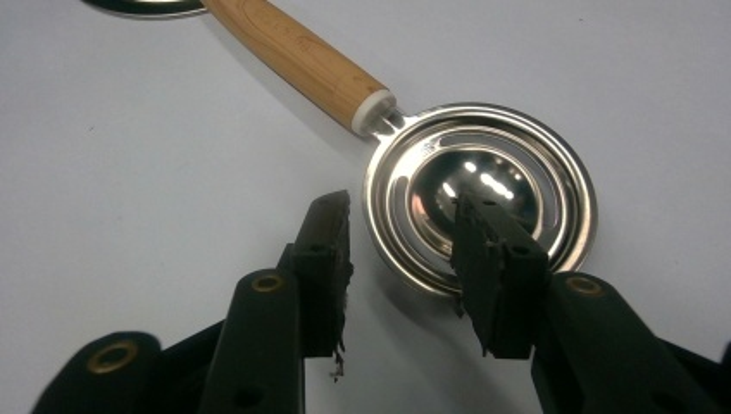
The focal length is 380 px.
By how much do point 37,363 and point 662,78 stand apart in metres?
0.253

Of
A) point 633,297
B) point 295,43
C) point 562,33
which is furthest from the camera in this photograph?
point 562,33

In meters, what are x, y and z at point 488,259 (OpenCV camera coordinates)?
(0.025, 0.011, 0.075)

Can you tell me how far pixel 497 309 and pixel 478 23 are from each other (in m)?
0.148

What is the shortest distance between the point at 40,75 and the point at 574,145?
23.7 cm

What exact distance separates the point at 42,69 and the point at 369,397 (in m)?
0.206

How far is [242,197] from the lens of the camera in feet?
0.462

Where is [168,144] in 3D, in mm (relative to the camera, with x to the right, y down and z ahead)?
(-81, -26, 153)

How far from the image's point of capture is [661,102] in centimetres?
14.9

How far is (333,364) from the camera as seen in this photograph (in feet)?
0.377

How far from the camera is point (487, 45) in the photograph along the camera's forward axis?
16.7cm

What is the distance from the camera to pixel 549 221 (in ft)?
0.393

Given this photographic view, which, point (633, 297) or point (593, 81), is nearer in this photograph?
point (633, 297)

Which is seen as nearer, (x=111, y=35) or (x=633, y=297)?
(x=633, y=297)

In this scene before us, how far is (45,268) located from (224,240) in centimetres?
6.6

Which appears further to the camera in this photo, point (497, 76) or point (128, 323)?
point (497, 76)

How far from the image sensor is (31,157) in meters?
0.155

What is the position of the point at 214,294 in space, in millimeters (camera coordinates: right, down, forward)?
(-51, 30, 126)

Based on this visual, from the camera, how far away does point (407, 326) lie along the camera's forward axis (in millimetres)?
118

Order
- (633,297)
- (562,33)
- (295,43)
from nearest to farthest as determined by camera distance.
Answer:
(633,297), (295,43), (562,33)

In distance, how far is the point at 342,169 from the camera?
0.143m

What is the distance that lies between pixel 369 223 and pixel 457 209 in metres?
0.033

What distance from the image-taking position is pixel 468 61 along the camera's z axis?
0.163 meters
